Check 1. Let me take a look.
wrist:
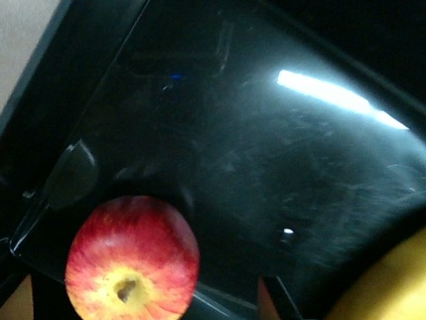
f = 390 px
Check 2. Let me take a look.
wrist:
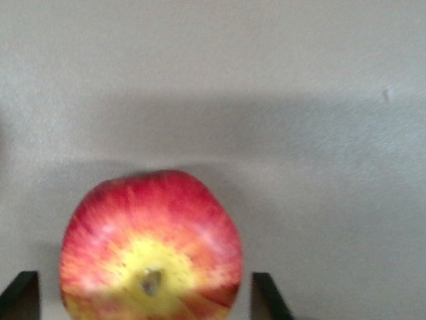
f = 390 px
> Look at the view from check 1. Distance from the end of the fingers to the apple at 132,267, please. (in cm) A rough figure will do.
2 centimetres.
